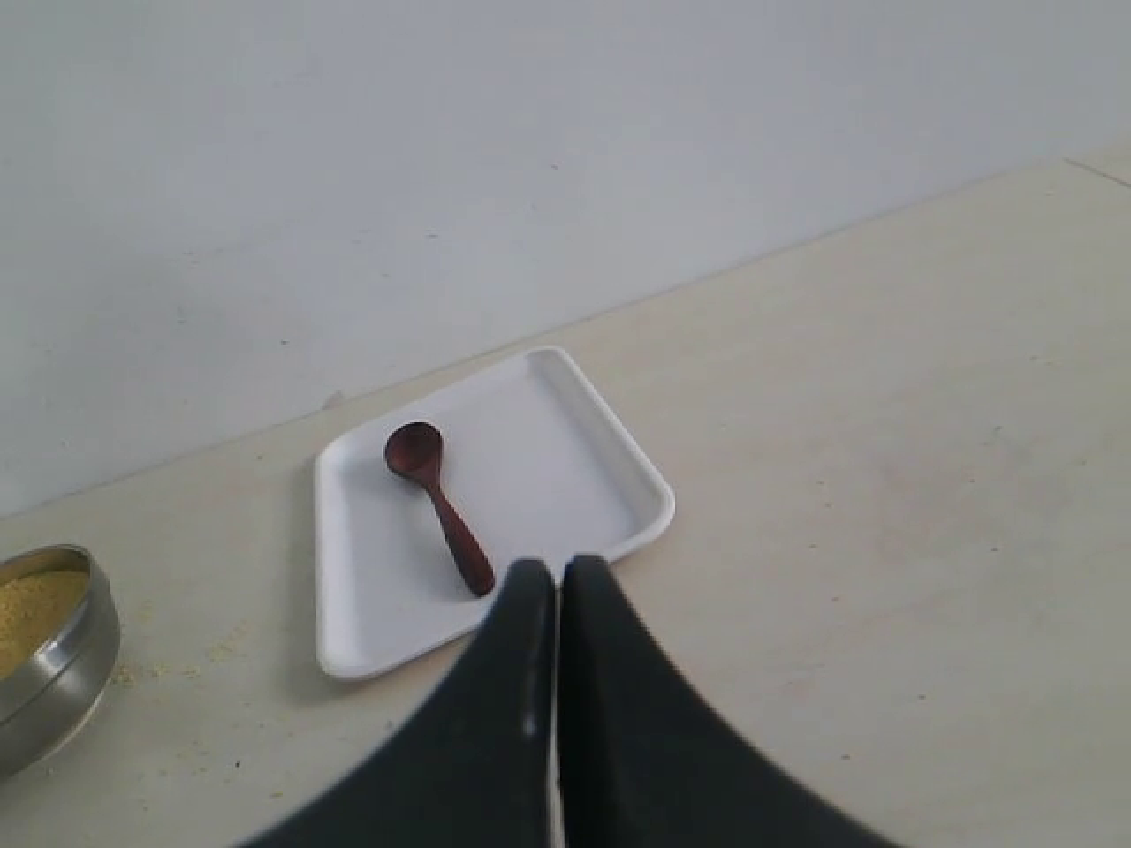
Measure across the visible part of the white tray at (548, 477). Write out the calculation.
True size ~ 19.4 cm
Edge pixels: (319, 575), (622, 427)
Apparent size = sqrt((622 - 319)**2 + (575 - 427)**2) = 337 px
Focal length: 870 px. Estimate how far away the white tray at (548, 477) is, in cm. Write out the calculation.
Distance = focal length * true size / apparent size = 870 * 19.4 / 337 = 50.1 cm
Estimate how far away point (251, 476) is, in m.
0.654
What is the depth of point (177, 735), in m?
0.437
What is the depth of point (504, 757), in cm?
7.1
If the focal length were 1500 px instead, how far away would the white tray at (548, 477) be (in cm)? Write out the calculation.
Distance = focal length * true size / apparent size = 1500 * 19.4 / 337 = 86.4 cm
